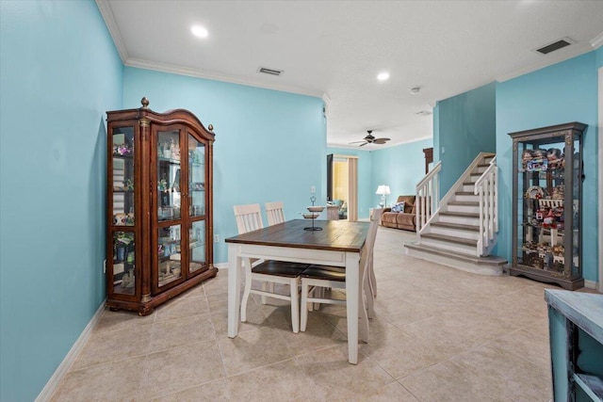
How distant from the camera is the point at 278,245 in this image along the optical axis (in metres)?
1.78

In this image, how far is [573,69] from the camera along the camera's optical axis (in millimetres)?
2979

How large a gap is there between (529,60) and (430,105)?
5.84 feet

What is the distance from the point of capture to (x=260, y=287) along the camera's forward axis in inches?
116

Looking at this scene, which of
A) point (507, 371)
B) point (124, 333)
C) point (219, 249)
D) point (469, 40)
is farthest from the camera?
point (219, 249)

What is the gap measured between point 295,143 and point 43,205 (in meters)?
3.16

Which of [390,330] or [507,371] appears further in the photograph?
[390,330]

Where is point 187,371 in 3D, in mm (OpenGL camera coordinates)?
(-683, -1017, -1570)

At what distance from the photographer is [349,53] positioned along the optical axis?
304cm

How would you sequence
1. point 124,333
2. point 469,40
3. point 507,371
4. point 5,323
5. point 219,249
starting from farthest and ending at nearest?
point 219,249
point 469,40
point 124,333
point 507,371
point 5,323

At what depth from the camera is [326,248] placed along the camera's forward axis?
64.9 inches

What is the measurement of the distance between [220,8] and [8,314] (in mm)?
2526

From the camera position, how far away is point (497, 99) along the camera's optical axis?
3699mm

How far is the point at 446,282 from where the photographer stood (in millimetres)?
3088

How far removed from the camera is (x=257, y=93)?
3842 mm

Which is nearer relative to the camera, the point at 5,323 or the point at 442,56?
the point at 5,323

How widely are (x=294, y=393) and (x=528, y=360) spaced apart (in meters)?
1.49

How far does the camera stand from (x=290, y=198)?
4.14 meters

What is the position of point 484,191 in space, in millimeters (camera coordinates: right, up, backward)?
(2570, 132, -3693)

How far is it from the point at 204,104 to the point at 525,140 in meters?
4.06

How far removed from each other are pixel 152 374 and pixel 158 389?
0.52 ft

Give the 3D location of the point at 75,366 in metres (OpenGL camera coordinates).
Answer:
(-1.38, -1.01, -1.61)
